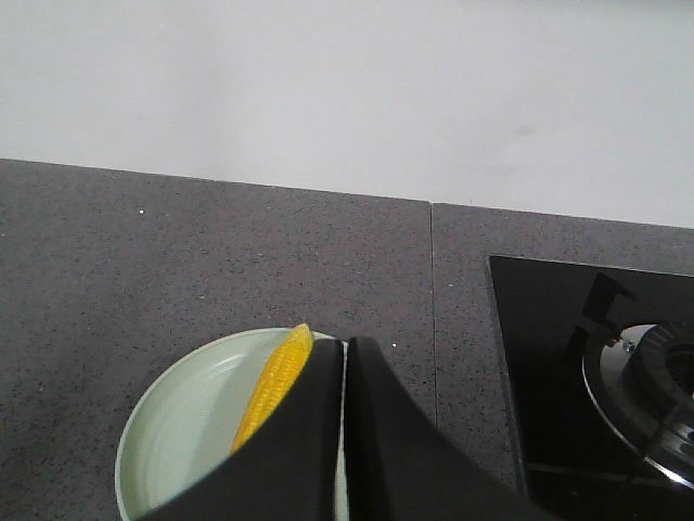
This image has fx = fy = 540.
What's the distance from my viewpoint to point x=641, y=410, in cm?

It's 40.2 cm away.

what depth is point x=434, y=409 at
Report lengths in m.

It's roughly 0.414 m from the lens.

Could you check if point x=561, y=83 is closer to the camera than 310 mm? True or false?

false

